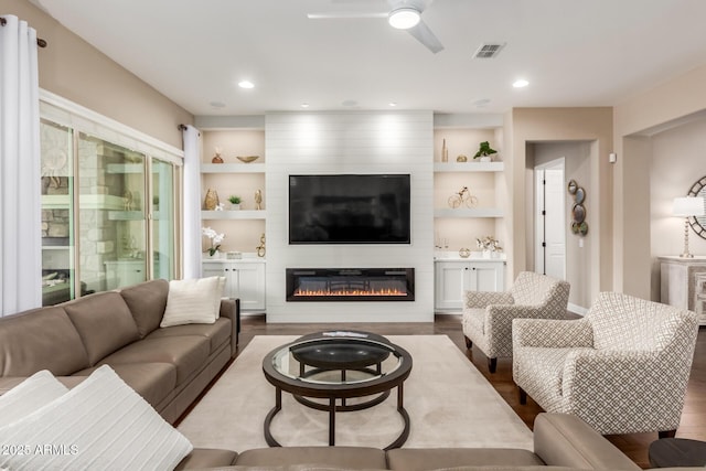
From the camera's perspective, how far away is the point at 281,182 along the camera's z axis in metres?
4.99

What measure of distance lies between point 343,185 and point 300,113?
1.16m

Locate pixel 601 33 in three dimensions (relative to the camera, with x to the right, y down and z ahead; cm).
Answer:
(203, -165, 294)

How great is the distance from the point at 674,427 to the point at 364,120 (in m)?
4.29

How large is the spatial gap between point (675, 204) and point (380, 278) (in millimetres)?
3923

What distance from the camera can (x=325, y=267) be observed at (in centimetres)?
499

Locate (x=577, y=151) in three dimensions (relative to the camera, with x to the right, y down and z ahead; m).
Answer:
(3.32, -1.24, 5.34)

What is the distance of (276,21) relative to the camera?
2777 millimetres

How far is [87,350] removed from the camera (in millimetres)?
2326

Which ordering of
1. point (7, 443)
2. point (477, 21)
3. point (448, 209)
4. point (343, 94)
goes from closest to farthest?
point (7, 443) → point (477, 21) → point (343, 94) → point (448, 209)

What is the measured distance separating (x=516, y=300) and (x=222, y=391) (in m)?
2.90

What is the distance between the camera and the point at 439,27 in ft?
9.38

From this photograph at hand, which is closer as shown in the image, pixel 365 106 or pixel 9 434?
pixel 9 434

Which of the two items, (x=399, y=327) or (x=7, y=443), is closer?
(x=7, y=443)

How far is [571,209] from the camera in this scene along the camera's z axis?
545 cm

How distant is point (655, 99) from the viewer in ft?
13.4

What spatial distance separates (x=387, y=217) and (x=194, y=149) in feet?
9.11

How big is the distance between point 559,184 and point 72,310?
22.9 ft

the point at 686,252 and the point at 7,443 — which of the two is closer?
the point at 7,443

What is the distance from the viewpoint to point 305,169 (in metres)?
4.99

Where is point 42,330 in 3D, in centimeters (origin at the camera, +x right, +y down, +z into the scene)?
(-180, 55, 209)

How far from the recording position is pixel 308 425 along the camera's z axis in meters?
2.32

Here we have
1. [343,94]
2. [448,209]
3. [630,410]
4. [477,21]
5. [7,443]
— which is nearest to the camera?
[7,443]
